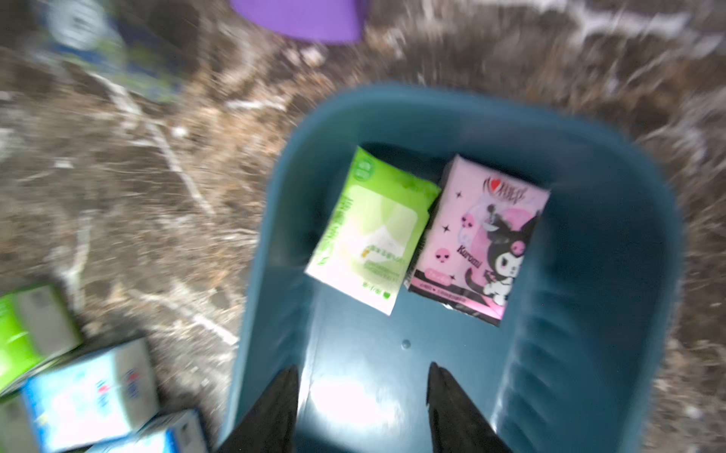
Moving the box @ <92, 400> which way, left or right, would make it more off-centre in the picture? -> left
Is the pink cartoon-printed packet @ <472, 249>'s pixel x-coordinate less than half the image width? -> no
